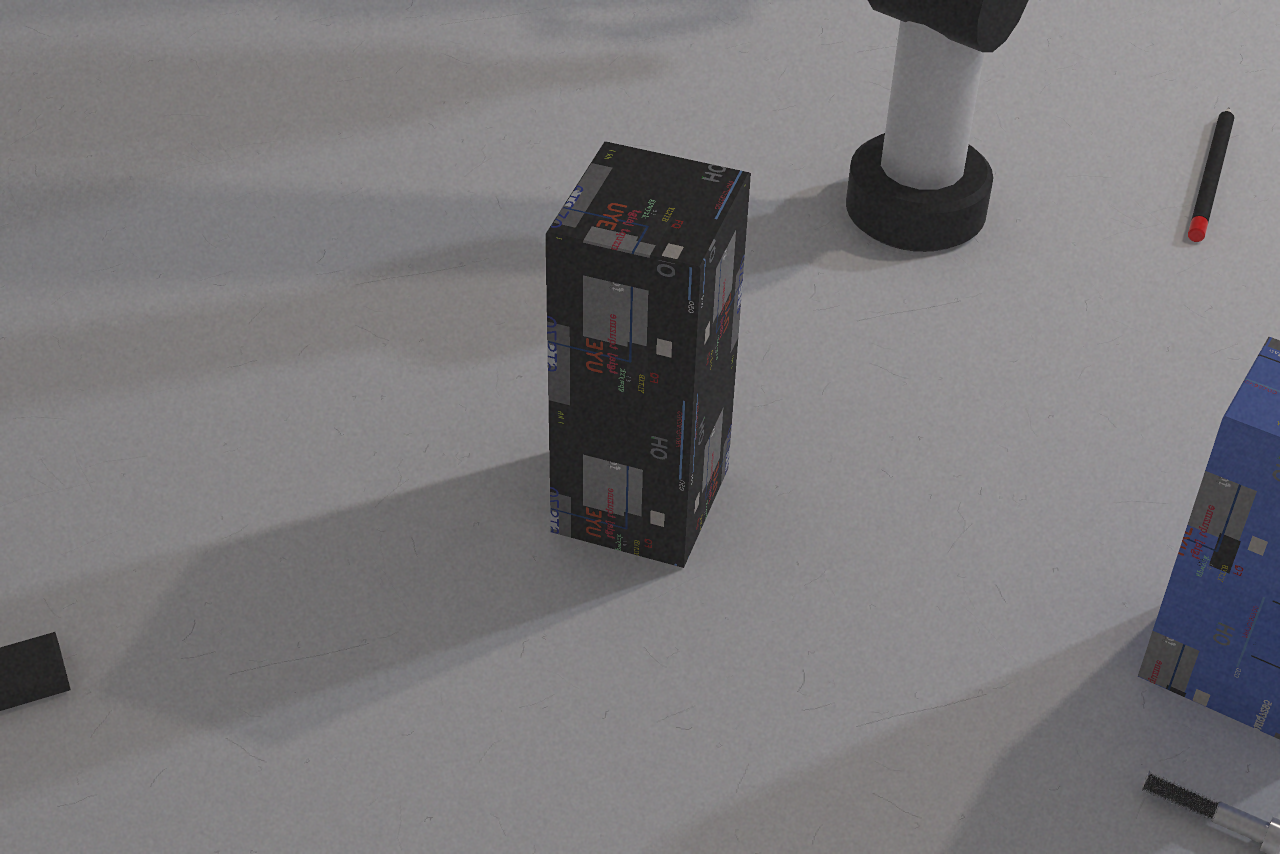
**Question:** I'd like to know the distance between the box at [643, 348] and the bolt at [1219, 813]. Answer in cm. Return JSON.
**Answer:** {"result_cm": 31.7}

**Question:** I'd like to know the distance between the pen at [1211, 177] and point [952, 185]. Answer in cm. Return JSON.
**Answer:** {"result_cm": 17.8}

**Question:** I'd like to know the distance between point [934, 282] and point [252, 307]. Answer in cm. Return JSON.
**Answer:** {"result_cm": 39.0}

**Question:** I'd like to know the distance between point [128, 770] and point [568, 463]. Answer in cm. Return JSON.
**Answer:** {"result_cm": 24.1}

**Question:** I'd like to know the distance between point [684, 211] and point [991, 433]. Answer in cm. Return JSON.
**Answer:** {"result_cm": 25.9}

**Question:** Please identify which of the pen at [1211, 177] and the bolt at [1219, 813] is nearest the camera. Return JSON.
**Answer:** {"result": "bolt"}

